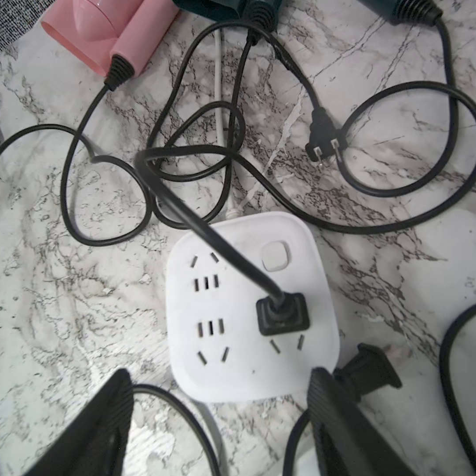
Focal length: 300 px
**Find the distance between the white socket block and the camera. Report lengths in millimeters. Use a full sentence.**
The estimated depth of the white socket block from the camera is 164 mm.

